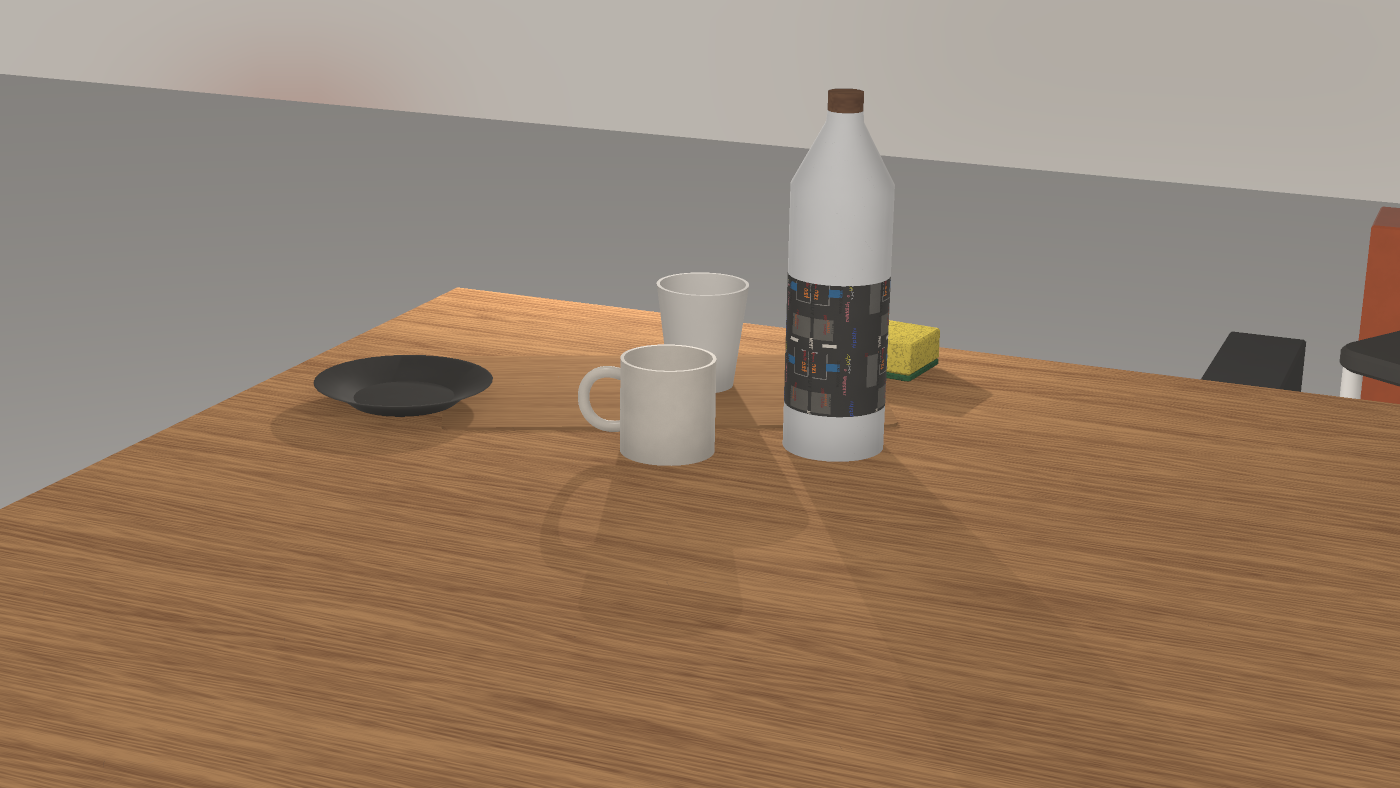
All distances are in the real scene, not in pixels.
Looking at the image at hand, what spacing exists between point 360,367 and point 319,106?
5431mm

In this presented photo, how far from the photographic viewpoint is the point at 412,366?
204.5 centimetres

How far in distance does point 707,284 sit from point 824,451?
0.278 m

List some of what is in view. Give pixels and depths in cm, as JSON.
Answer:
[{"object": "cup", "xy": [705, 316], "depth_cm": 199.0}, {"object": "mug", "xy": [660, 404], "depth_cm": 182.1}]

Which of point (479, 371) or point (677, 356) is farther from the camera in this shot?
point (479, 371)

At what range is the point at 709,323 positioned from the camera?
199.3 centimetres

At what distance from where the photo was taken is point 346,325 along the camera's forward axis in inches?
185.95

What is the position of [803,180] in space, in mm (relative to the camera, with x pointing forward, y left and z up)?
(1804, -86, 178)

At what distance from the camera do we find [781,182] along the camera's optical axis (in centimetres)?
624.0

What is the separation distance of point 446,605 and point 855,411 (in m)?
0.454

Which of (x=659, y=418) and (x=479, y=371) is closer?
(x=659, y=418)

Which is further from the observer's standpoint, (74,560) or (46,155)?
(46,155)

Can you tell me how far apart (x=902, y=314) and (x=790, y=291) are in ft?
10.084

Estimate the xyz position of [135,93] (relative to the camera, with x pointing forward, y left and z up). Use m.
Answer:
(7.472, 1.947, 1.037)

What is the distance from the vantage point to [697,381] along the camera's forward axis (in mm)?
1823

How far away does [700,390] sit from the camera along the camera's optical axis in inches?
71.96

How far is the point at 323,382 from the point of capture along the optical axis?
1.978 metres

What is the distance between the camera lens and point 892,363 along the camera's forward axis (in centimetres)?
207.1
